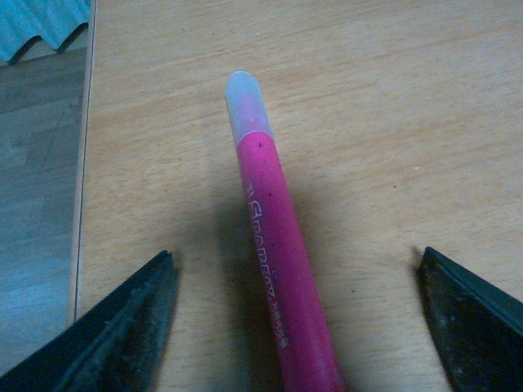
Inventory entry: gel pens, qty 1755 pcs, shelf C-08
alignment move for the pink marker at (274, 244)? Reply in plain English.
The planar move that aligns the end effector with the pink marker at (274, 244) is 0.5 centimetres left and 0.7 centimetres up.

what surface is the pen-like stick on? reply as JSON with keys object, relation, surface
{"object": "pen-like stick", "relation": "on", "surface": "wooden tabletop"}

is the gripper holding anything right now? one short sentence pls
No, the gripper's fingers are open and not holding anything.

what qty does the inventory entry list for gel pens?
1755 pcs

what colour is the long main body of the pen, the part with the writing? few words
Bright pink / magenta

